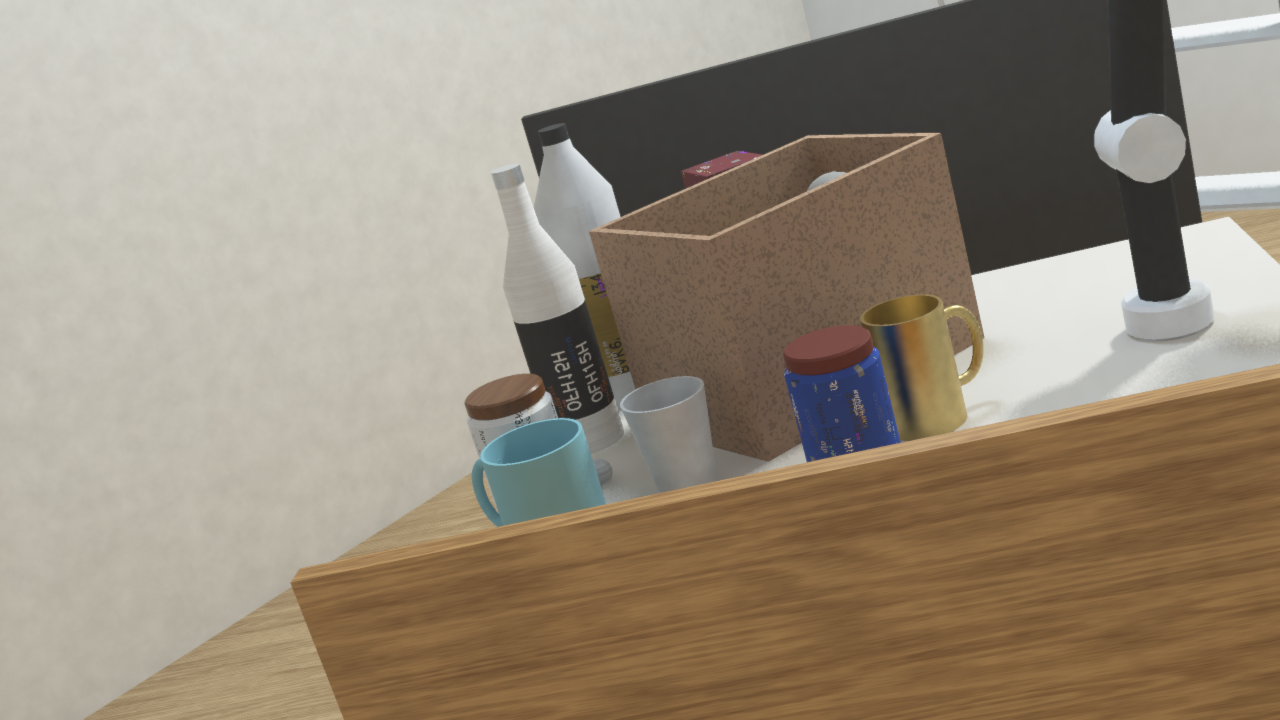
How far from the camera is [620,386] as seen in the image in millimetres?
1608

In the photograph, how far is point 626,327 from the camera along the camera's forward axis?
4.884 ft

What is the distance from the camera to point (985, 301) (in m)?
1.623

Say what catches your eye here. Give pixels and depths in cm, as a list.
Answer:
- jar [839, 392]: 121.5 cm
- ball [603, 470]: 142.0 cm

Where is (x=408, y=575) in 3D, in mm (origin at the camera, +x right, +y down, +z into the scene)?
(-152, 142, 971)

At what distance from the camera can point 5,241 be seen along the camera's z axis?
3.286 meters

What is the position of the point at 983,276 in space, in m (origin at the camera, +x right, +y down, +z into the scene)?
(0.396, -0.096, 1.704)

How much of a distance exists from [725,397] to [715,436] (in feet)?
0.193

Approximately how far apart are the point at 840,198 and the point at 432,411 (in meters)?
2.886

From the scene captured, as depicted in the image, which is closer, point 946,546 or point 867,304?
point 946,546

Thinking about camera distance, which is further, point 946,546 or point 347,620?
point 347,620

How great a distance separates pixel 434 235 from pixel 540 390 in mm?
2856

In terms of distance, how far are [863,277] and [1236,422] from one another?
1.870ft

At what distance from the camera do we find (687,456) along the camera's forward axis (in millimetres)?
1332

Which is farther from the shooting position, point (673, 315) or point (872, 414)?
point (673, 315)

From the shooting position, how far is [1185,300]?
4.499 feet

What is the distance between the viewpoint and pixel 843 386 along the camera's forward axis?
121.3cm

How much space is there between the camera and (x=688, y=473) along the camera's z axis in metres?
1.338
